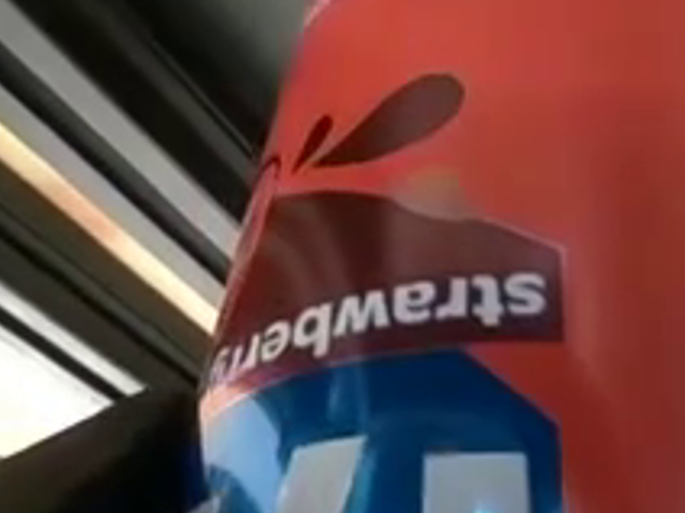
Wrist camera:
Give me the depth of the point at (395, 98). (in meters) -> 0.091
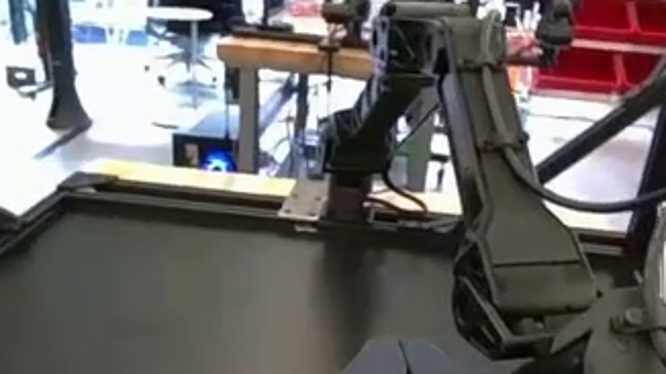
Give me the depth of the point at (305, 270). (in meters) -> 0.747
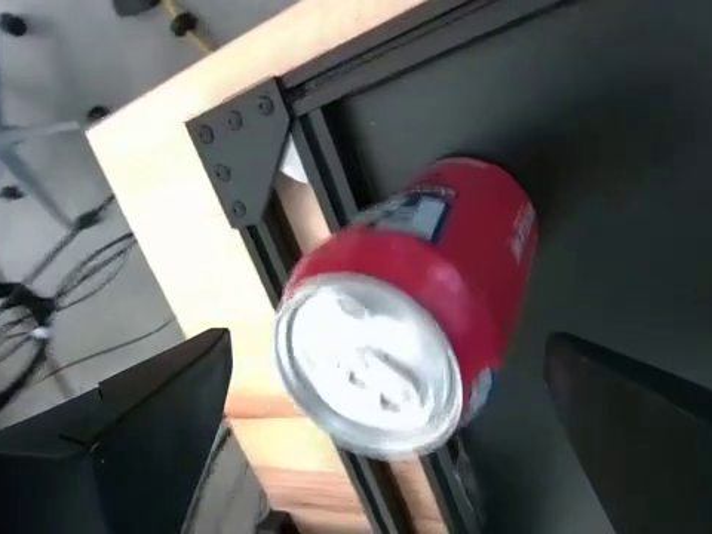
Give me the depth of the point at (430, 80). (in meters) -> 0.201
